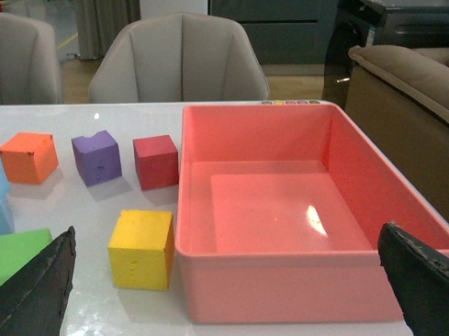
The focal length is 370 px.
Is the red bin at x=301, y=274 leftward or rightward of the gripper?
Right
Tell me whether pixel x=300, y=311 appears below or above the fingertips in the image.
Below
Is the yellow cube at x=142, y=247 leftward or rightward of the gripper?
Left
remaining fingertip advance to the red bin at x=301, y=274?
Roughly 14.7 cm
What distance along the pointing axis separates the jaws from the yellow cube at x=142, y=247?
Roughly 19.9 cm
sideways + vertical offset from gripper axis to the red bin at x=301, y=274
Right: 9.5 cm / down: 17.9 cm
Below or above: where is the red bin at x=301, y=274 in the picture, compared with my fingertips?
Below
